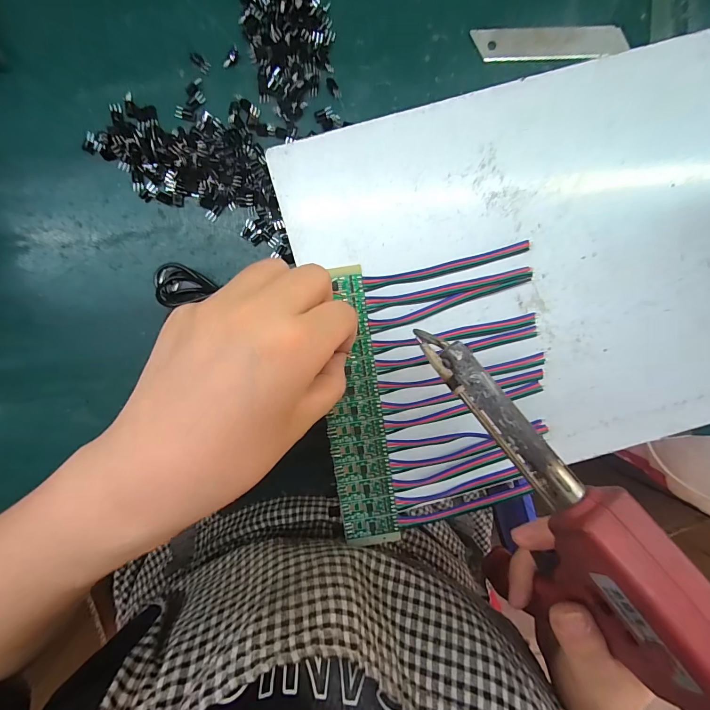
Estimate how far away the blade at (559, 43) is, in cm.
22.7
